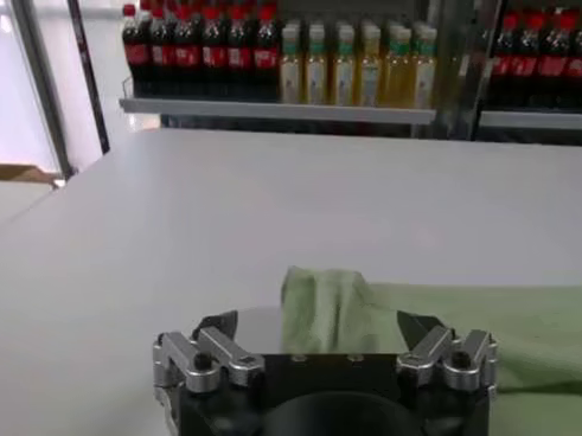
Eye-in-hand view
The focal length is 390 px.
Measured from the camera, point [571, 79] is 1028 millimetres away.
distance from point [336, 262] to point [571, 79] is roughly 1056 millimetres
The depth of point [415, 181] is 510 millimetres.
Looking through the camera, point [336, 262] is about 357 millimetres away.
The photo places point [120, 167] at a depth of 527 millimetres.
